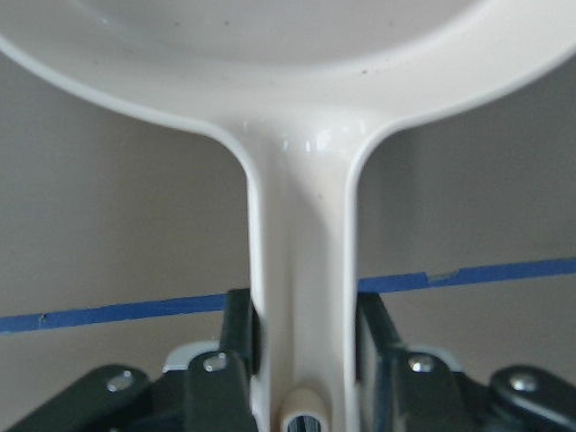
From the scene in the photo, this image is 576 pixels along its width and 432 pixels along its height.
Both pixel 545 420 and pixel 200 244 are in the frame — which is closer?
pixel 545 420

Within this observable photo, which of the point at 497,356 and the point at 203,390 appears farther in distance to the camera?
the point at 497,356

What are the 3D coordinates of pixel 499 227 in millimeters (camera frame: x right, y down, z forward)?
(101, 5, 257)

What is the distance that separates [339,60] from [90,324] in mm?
170

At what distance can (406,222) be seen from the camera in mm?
251

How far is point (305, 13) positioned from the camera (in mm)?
191

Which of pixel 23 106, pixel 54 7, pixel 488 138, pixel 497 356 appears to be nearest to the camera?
pixel 54 7

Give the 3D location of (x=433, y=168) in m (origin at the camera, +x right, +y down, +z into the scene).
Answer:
(0.067, -0.022, 0.243)

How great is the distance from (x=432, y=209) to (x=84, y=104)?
0.536ft

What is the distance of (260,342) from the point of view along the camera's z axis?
146mm

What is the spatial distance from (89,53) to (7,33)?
0.026 m

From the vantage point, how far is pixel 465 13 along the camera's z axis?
0.192 metres

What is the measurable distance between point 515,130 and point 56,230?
21.3 cm

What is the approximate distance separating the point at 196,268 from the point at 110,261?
0.132 ft

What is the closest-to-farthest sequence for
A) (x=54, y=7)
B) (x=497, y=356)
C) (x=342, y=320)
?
(x=342, y=320) < (x=54, y=7) < (x=497, y=356)

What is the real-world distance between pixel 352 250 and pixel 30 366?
0.194m

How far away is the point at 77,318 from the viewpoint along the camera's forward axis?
25.1 centimetres

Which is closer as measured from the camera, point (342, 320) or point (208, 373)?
point (208, 373)

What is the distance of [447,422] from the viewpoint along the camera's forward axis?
0.089m

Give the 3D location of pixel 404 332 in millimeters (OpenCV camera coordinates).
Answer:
(59, 59, 272)

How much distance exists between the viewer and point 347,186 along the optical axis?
15.0 centimetres

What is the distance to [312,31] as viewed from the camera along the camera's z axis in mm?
193

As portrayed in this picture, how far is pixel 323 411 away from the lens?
0.490 feet
